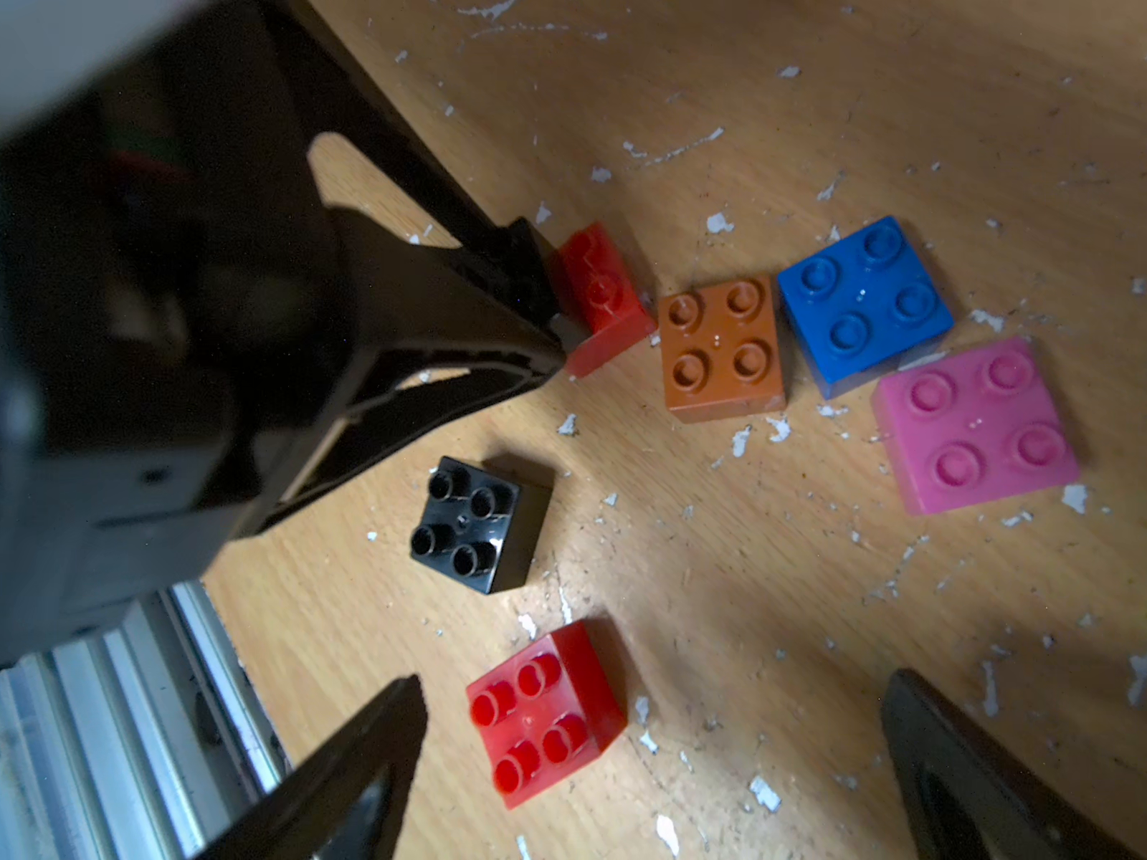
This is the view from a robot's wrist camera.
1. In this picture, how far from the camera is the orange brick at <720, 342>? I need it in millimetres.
It's 129 millimetres away.
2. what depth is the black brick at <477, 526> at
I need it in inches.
Maybe 5.7 inches.
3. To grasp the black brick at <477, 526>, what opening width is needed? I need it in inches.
About 1.4 inches.
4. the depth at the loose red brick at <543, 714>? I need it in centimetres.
12.7 centimetres from the camera.
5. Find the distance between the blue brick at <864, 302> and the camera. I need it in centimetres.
12.0 centimetres, roughly.
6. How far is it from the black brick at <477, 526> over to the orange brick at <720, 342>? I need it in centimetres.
8.7 centimetres or so.
